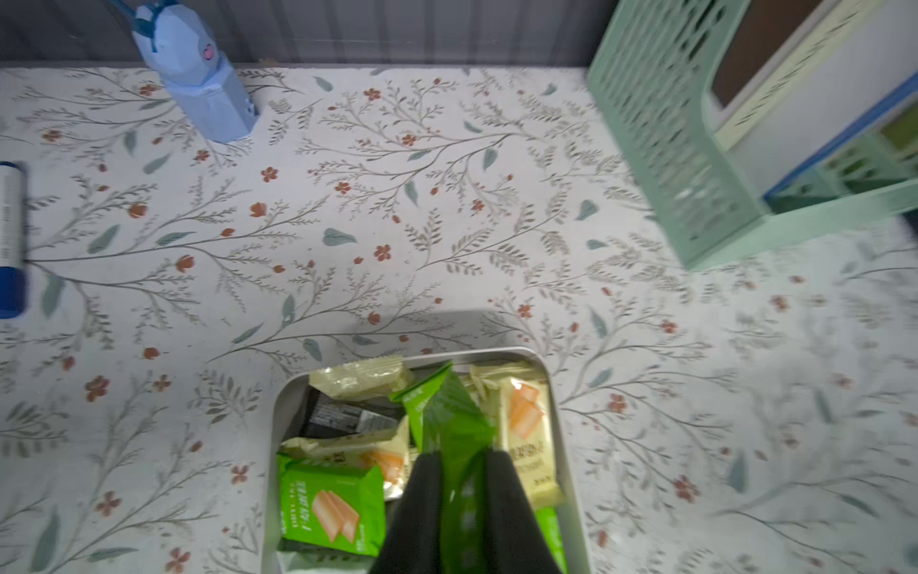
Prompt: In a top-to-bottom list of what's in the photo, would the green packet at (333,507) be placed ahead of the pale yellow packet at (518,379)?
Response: no

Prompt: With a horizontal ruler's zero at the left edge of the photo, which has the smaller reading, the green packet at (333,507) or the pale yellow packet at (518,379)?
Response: the green packet

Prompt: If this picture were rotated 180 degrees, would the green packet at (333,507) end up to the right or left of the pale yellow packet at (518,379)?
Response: right

